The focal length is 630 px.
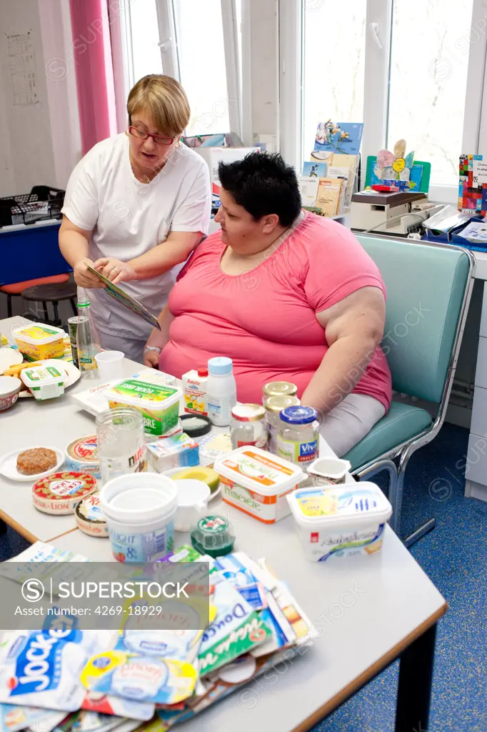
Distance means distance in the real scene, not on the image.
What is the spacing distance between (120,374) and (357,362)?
2.07ft

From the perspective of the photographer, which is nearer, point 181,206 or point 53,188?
point 181,206

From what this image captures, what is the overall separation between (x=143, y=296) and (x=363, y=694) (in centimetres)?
140

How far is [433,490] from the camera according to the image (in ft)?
7.77

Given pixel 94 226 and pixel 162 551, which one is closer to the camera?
pixel 162 551

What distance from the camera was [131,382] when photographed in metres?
1.44

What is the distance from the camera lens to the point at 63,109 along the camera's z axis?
446 centimetres

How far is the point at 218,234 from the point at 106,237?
1.41ft

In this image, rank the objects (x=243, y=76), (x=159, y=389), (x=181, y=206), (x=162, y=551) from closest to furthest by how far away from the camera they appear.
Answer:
(x=162, y=551), (x=159, y=389), (x=181, y=206), (x=243, y=76)

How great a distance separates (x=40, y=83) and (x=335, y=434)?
3954 mm

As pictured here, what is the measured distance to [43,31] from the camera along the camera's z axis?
427cm

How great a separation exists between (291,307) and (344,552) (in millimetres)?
845

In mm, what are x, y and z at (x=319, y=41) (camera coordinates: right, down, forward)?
(370, -1577, 3051)

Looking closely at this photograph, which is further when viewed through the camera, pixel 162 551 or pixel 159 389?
pixel 159 389

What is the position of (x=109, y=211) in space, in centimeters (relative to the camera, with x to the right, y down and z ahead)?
(-45, -51, 210)

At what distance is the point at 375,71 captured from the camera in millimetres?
2809

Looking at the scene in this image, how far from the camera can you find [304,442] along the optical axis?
114 centimetres

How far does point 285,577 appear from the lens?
3.11 ft

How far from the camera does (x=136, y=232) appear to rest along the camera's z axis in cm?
209

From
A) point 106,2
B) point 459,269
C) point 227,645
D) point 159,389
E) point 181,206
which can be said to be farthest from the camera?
point 106,2

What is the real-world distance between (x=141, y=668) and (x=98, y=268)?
1.35 meters

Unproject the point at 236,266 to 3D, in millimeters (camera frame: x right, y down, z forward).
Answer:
(-22, -288, 1827)

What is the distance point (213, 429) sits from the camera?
140cm
